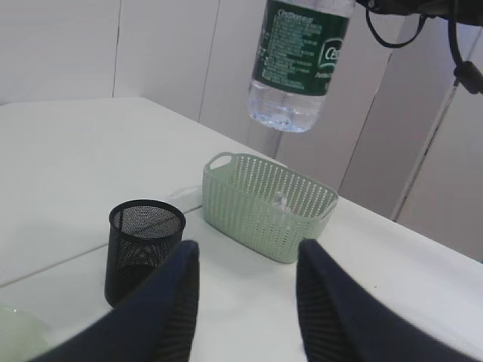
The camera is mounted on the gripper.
[request] Distance, please: fingertips to the basket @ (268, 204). In millimeters, please.
[reply] 406 millimetres.
[request] Distance, please: fingertips to the pen holder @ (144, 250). In millimeters, please.
[reply] 287 millimetres.
